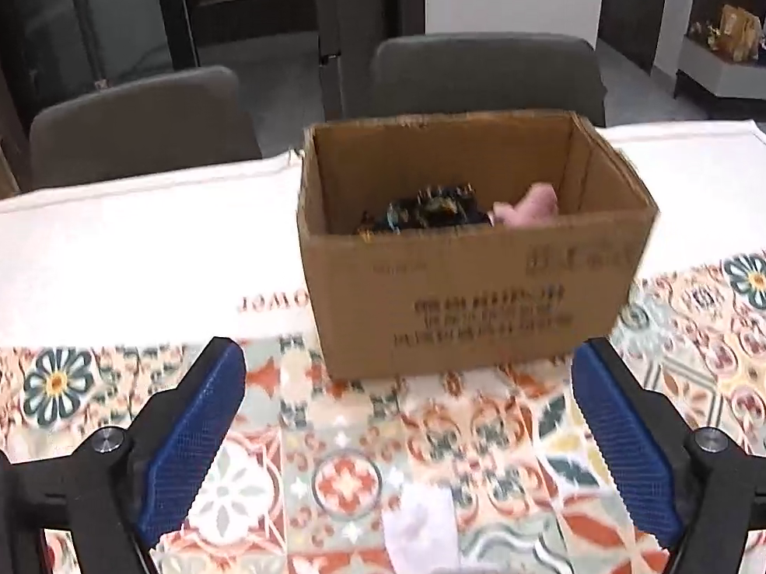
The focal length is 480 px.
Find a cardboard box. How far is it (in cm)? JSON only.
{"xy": [411, 303], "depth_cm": 30.5}
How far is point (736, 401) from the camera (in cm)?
32.2
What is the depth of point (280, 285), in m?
0.450
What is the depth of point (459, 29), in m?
1.373
